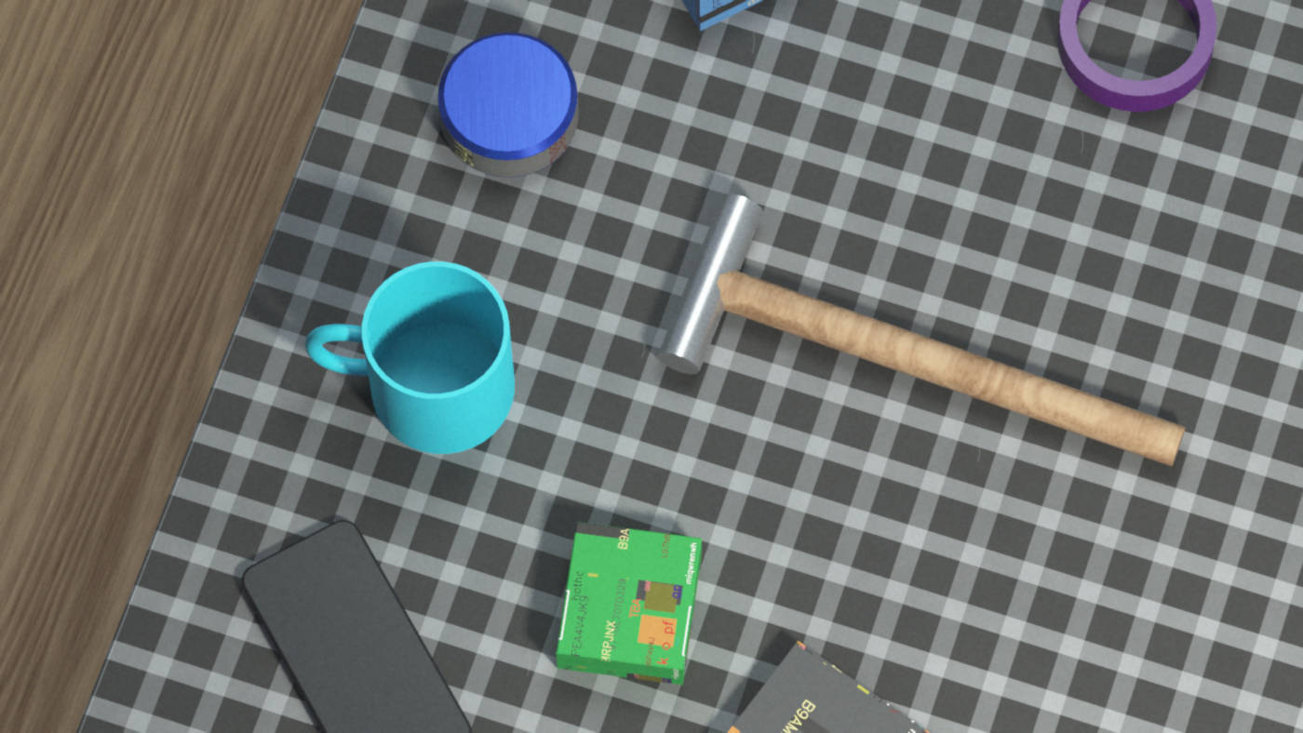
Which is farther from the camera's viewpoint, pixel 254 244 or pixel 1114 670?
pixel 254 244

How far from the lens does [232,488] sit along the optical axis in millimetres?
3183

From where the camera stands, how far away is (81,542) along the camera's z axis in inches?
156.74

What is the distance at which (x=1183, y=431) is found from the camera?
316.4cm

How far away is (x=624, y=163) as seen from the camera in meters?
3.256

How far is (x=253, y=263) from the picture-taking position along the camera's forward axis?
4061mm

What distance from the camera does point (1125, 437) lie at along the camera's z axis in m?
3.165

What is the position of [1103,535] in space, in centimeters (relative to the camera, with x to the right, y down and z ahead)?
(26.9, 10.0, 316.6)

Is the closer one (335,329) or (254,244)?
(335,329)

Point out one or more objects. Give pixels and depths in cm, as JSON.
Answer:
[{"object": "hammer", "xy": [884, 344], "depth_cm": 318.5}, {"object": "can", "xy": [508, 104], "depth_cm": 323.3}]

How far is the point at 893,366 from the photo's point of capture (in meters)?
3.191

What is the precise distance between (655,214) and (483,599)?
0.876ft

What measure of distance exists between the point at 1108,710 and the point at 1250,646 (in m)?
0.094

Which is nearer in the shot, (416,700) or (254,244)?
(416,700)

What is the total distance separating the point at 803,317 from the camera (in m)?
3.192

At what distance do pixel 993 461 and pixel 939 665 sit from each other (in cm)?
13.2

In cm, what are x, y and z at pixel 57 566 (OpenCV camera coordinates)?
(-44.3, 14.9, 397.5)

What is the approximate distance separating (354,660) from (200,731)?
99 millimetres
